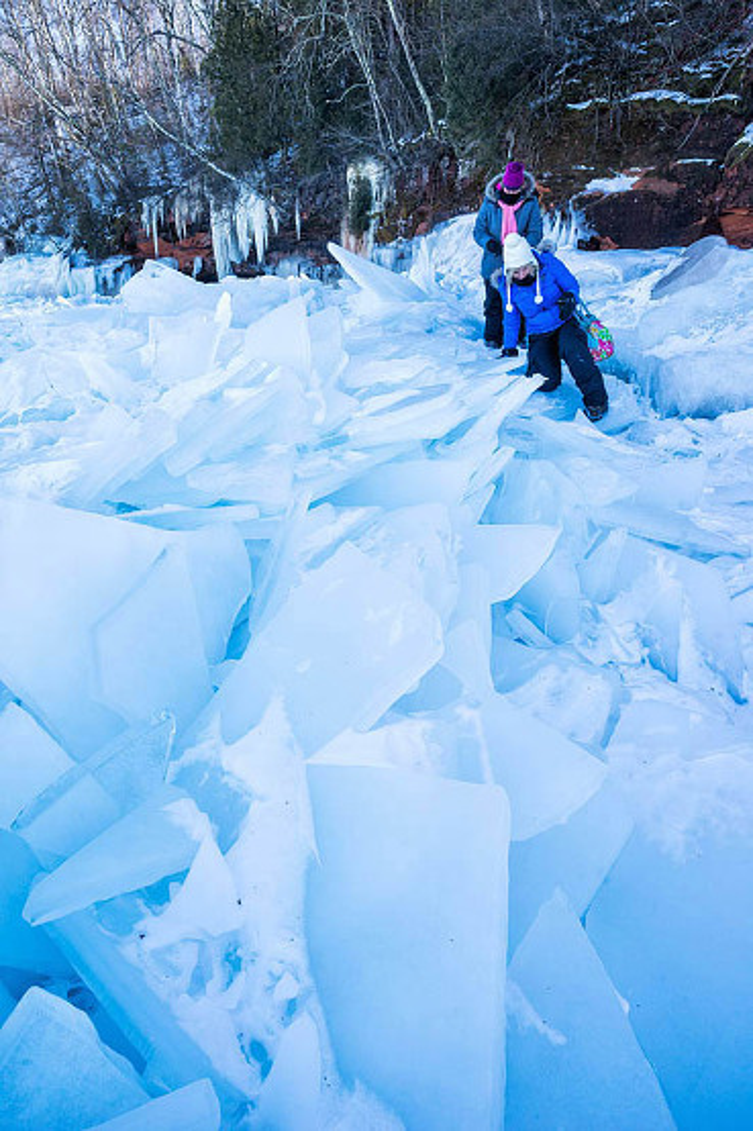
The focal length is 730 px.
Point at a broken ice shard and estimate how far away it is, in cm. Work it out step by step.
Location: (413, 940)
Opposite edges: (388, 772), (437, 1127)
Span in pixels = √((437 − 388)² + (1127 − 772)²) = 358 px
Real span ≈ 90.9 cm
Distance from the camera = focal length × real span / span in pixels = 730 × 90.9 / 358 = 185.4 cm
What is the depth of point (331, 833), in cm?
198.7
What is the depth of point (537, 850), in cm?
203.7
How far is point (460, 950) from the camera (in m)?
1.825
